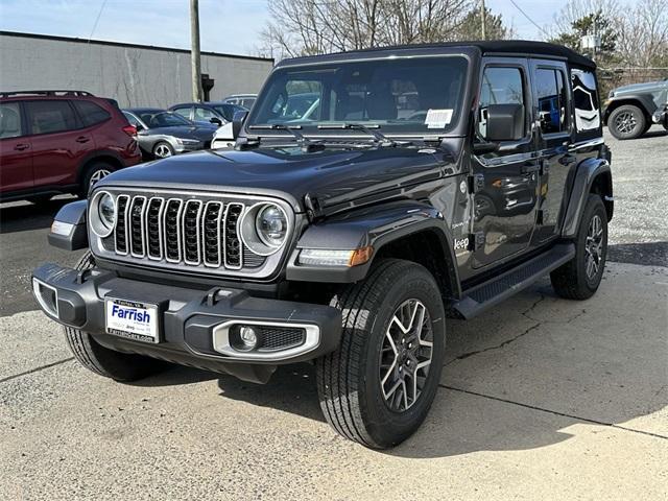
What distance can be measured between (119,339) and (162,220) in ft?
1.92

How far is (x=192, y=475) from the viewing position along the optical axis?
3.12 m

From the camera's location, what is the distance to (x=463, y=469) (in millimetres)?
3133

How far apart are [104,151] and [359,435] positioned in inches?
337

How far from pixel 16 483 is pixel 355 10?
24467 millimetres

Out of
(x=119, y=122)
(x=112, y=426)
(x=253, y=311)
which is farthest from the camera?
(x=119, y=122)

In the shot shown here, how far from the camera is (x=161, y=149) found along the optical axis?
14.4 metres

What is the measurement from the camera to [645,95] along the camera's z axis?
16953mm

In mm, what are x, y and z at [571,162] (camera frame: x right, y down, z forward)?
(1830, -680, 5414)

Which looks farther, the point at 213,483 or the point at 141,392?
the point at 141,392

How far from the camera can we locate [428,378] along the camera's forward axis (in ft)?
11.6

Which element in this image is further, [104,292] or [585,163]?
[585,163]

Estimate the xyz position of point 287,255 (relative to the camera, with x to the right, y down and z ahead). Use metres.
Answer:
(-0.20, 0.02, 2.99)

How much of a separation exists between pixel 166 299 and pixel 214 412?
904 mm

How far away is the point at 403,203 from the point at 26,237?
669 cm

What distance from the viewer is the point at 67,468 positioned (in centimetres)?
321

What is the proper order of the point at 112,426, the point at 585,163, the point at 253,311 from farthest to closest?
the point at 585,163, the point at 112,426, the point at 253,311

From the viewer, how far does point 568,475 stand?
3.07 m

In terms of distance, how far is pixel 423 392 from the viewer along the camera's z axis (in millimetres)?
3482

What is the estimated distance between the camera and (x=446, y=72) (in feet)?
13.8

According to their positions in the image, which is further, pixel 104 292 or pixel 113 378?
pixel 113 378

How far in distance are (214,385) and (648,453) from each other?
233 cm

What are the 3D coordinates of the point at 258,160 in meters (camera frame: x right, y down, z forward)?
(-0.38, -0.46, 3.56)
